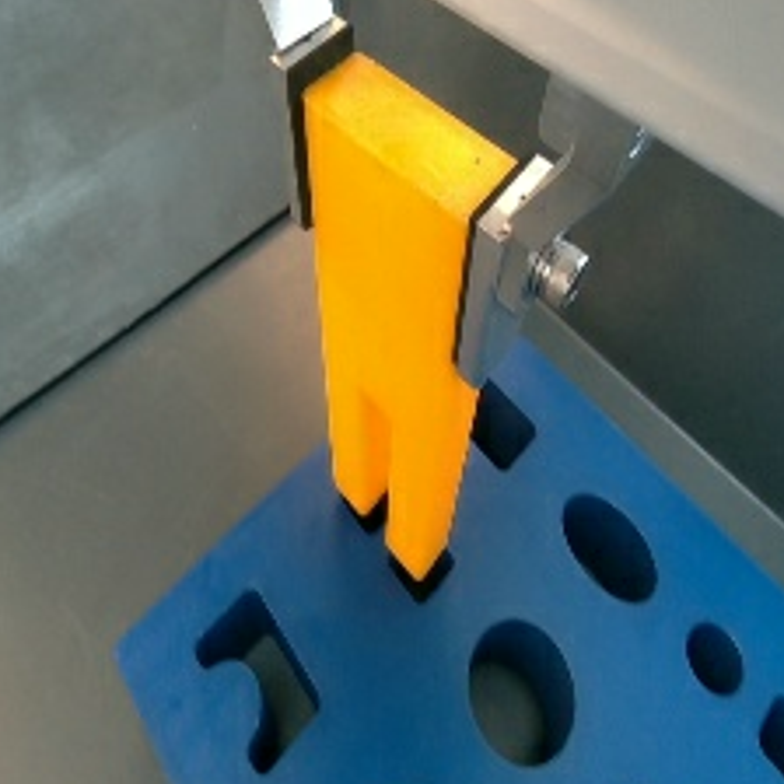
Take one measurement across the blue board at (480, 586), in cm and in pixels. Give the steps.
Real size ≈ 26.2 cm
Edges: (176, 586), (775, 586)
Apparent size = 775 − 176 = 599 px
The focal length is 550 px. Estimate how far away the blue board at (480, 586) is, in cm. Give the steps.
Distance = focal length × real size ÷ apparent size = 550 × 26.2 ÷ 599 = 24.1 cm
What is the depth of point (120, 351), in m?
0.358
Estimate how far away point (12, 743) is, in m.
0.254
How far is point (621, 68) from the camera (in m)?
0.071
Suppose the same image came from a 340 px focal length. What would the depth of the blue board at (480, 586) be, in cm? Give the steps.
Distance = focal length × real size ÷ apparent size = 340 × 26.2 ÷ 599 = 14.9 cm
